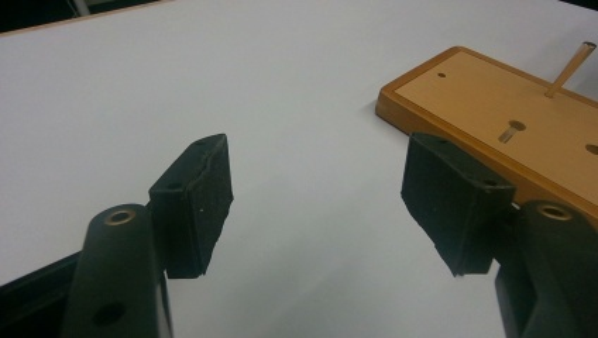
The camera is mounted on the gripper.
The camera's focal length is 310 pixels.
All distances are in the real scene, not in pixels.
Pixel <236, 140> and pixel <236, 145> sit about 0.3 inches from each other.
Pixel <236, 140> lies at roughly 9.1 inches from the camera.
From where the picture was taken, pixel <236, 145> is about 8.9 inches away.
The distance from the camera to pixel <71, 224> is 6.9 inches.
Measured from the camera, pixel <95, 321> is 1.9 inches away.
